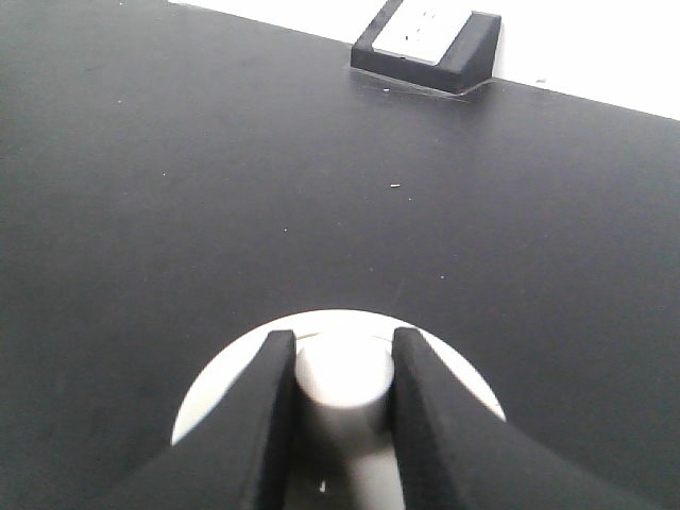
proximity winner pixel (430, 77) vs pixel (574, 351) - pixel (574, 351)
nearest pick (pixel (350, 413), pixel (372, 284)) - pixel (350, 413)
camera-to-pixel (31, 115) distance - 48 centimetres
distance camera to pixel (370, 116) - 52 centimetres
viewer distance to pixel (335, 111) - 52 centimetres
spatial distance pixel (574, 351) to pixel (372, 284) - 11 centimetres
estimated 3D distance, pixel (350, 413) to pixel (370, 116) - 44 centimetres
